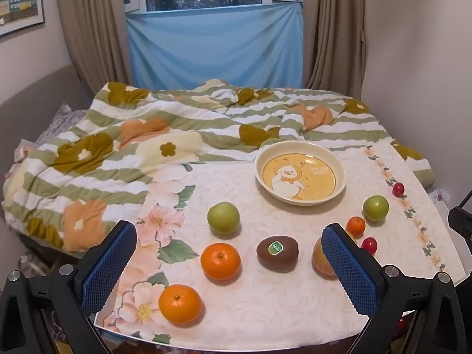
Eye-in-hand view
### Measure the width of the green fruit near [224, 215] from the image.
5.3cm

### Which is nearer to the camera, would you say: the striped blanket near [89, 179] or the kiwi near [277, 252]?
the kiwi

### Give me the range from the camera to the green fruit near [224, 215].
34.9cm

